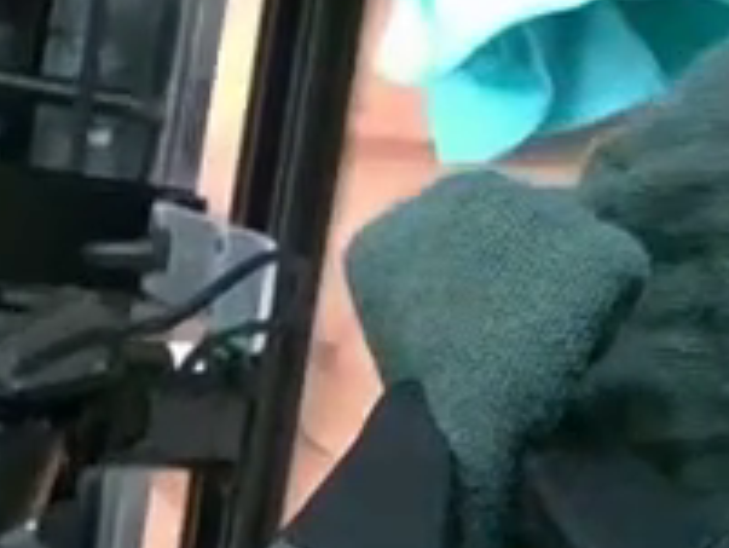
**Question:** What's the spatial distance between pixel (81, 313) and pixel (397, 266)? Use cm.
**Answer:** 40.0

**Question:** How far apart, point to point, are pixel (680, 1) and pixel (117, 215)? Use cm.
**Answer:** 61.2

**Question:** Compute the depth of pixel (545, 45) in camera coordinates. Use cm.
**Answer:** 28.8

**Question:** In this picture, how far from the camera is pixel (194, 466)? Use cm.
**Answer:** 52.7

